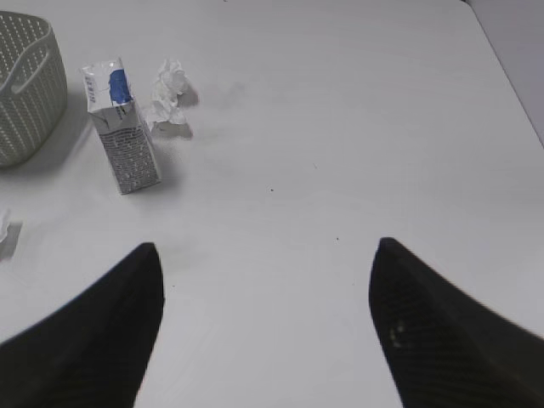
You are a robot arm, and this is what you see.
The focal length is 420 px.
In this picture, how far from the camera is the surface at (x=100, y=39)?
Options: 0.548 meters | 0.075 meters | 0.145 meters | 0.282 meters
0.548 meters
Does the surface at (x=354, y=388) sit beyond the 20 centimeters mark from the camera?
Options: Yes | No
Yes
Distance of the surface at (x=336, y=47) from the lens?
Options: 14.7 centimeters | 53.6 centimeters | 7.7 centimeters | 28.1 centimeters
53.6 centimeters
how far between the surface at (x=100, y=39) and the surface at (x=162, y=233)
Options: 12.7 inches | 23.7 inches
12.7 inches
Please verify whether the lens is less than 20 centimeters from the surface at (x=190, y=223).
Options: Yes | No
No
